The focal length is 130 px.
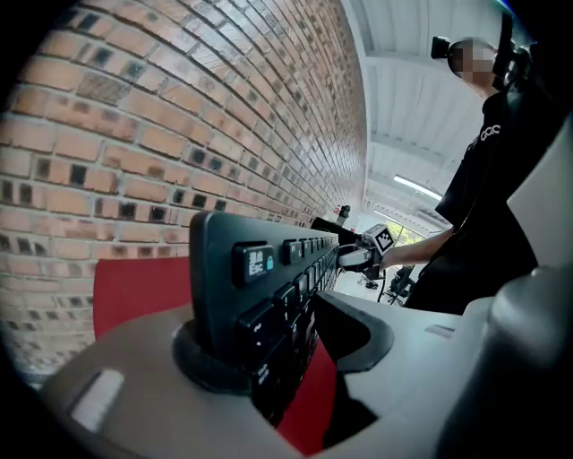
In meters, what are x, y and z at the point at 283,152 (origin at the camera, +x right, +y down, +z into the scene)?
(-0.014, -0.321, 0.553)

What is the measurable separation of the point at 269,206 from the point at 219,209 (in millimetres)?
262

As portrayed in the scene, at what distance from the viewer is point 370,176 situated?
3.381m

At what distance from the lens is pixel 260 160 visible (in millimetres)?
482

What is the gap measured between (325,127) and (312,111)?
7.84 inches

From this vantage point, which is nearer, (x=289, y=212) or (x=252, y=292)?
(x=252, y=292)

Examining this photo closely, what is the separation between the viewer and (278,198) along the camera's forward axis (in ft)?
2.230

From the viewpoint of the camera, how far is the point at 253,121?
0.378 m

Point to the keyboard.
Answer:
(268, 268)

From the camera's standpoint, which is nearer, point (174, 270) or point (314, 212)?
point (174, 270)

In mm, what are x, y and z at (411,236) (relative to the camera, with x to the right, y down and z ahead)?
(4539, 383, 3884)

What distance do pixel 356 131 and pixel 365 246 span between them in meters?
1.485

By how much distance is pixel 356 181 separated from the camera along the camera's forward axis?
2.294 metres

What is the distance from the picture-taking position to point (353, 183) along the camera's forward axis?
6.817 ft

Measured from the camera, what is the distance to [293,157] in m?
0.620

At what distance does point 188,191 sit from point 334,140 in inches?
39.52

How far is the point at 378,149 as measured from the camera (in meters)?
2.250

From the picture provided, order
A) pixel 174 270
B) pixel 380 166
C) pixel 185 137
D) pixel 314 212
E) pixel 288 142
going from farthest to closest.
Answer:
1. pixel 380 166
2. pixel 314 212
3. pixel 288 142
4. pixel 174 270
5. pixel 185 137
